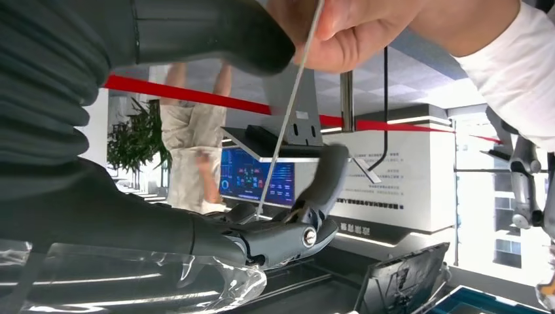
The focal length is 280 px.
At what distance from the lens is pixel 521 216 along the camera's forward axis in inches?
60.58

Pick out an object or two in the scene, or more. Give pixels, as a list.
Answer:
- ID card [288,111]

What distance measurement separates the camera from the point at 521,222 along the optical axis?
1.54 m

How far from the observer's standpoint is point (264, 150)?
1049 mm
